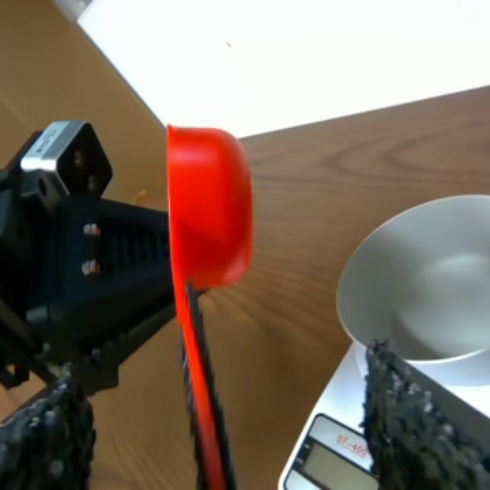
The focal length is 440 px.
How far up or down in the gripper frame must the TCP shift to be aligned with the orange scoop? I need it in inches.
up 1.3
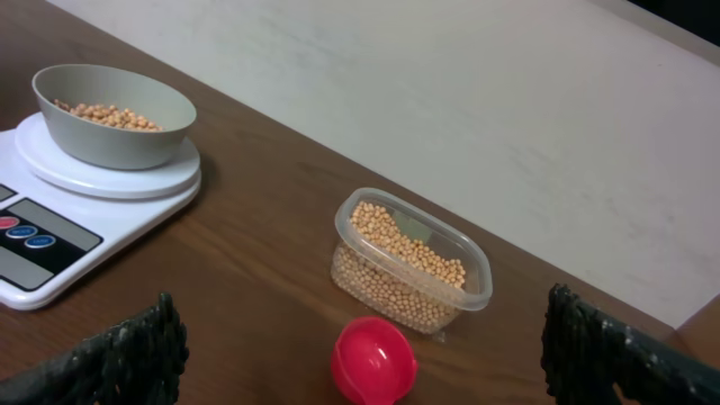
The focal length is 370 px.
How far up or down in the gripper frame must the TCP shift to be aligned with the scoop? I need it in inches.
down 6.6
